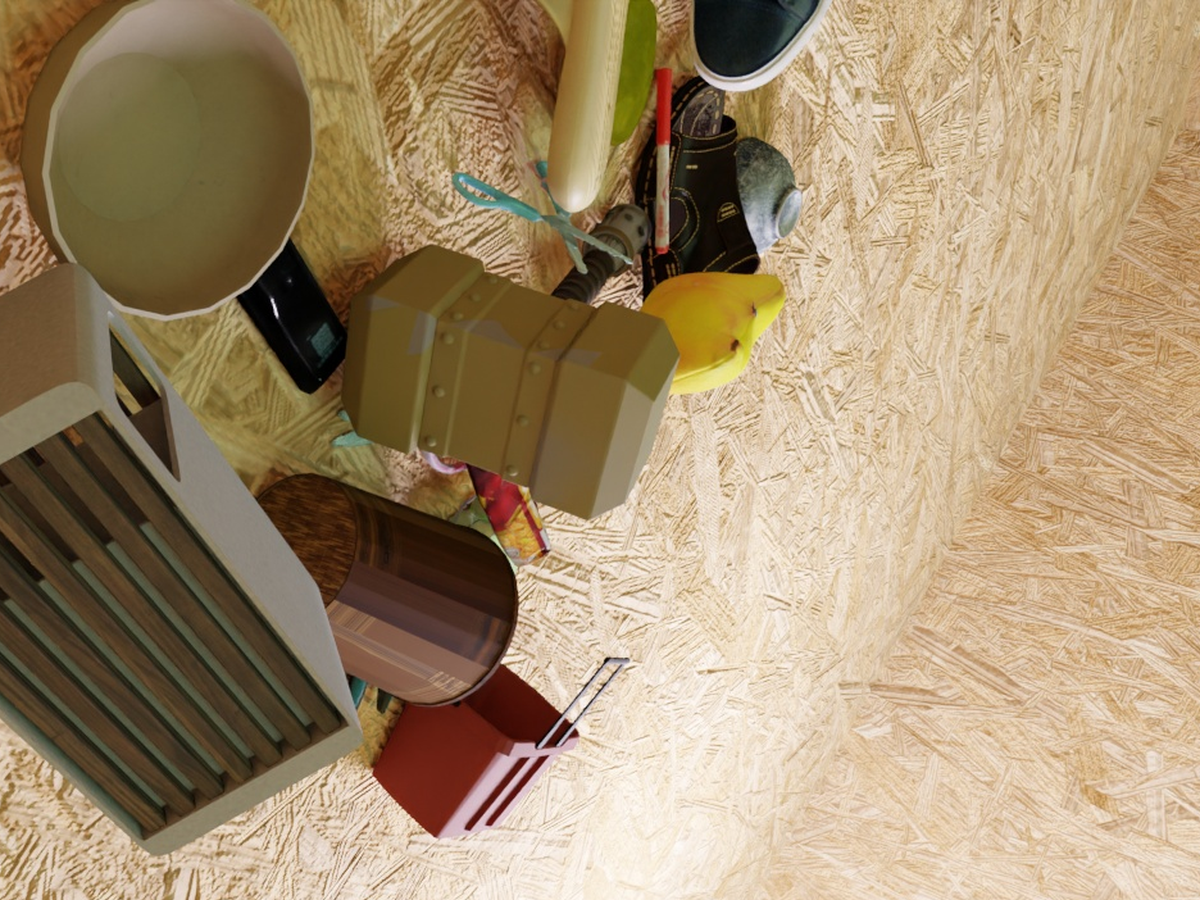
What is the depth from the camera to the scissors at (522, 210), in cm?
78.4
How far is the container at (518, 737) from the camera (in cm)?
99.3
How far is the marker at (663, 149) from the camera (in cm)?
91.8
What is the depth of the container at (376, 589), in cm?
77.5
